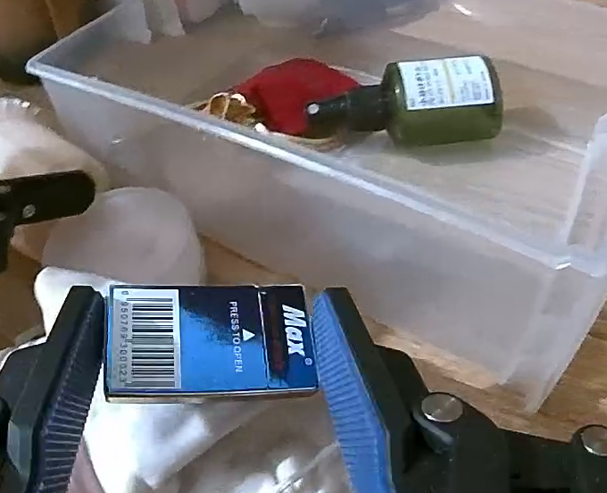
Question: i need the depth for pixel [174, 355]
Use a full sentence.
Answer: Seen from the camera, pixel [174, 355] lies at a depth of 11.3 cm.

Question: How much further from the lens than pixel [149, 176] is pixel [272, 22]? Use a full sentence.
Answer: The difference in camera distance, pixel [272, 22] minus pixel [149, 176], is 11.2 cm.

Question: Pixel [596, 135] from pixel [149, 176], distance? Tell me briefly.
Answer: Pixel [596, 135] and pixel [149, 176] are 22.3 cm apart.

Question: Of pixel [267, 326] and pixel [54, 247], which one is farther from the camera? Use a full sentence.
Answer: Of pixel [54, 247] and pixel [267, 326], the more remote from the camera is pixel [54, 247].

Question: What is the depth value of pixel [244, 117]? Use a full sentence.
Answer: As far as I can tell, pixel [244, 117] is 26.5 cm from the camera.

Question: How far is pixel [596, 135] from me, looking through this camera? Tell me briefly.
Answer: Pixel [596, 135] lies at roughly 25.1 cm from the camera.

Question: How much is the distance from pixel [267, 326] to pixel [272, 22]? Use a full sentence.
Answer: Measured point to point, pixel [267, 326] and pixel [272, 22] are 28.4 cm apart.

